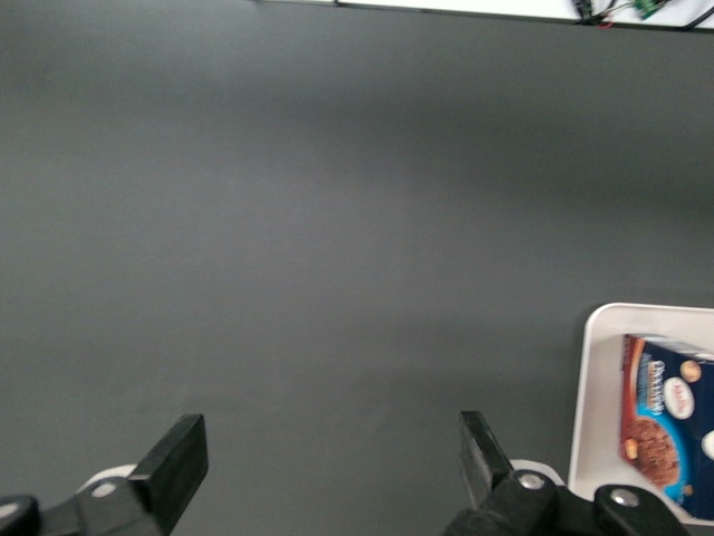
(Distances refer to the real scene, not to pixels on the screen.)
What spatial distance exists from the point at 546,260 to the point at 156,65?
0.53 metres

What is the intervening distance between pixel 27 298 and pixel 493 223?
1.931 feet

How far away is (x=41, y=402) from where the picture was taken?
0.55m

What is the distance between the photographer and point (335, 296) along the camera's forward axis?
21.13 inches

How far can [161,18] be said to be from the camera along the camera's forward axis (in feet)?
1.68

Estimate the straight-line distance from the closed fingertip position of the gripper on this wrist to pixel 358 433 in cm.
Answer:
41.4

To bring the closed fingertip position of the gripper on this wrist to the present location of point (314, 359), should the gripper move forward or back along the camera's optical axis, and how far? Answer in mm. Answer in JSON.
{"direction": "forward", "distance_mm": 379}

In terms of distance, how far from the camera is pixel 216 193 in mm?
529

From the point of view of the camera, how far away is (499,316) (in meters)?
0.53

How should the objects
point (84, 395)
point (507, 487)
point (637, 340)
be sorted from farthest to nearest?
point (84, 395) > point (637, 340) > point (507, 487)

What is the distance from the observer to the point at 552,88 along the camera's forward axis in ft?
1.67

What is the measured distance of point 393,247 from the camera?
53.1 cm

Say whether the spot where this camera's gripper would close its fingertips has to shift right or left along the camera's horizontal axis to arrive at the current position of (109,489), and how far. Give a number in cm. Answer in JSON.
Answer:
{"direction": "left", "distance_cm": 4.8}

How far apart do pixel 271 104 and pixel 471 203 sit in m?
0.27

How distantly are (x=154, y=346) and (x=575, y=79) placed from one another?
60.6 centimetres

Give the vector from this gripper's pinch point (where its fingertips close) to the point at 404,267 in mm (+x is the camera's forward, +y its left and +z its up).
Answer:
(369, -66, 60)

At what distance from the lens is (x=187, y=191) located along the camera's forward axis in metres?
0.53

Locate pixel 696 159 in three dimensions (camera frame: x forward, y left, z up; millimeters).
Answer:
(510, -399, 136)

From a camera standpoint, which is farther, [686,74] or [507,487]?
[686,74]

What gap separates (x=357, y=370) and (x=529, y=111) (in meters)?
0.38

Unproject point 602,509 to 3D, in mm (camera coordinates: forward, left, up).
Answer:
(92, -52, -50)

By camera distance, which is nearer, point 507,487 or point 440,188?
point 507,487

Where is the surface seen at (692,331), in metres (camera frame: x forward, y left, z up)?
(0.512, -0.395, -0.068)

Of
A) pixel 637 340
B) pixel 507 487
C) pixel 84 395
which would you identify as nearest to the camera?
pixel 507 487

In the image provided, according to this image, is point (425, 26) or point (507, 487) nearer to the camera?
point (507, 487)

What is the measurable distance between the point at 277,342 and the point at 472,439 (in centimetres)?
43.9

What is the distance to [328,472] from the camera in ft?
1.82
